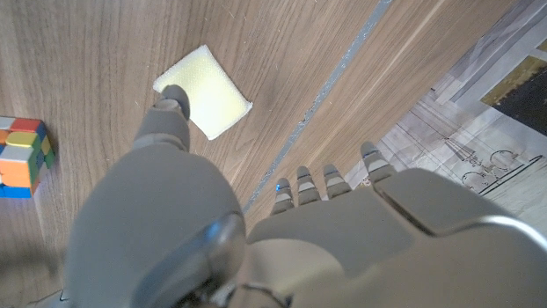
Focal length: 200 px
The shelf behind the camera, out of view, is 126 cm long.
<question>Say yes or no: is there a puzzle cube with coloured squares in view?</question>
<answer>Yes, there is.</answer>
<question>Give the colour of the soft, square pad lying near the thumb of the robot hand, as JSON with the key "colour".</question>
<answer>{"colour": "pale yellow"}</answer>
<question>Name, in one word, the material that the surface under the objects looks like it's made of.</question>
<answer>Wood</answer>
<question>Say how far the sponge at (204,101) is from pixel (91,47). Use millimeters. Just the number.</question>
<answer>116</answer>
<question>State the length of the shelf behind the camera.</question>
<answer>126 cm</answer>
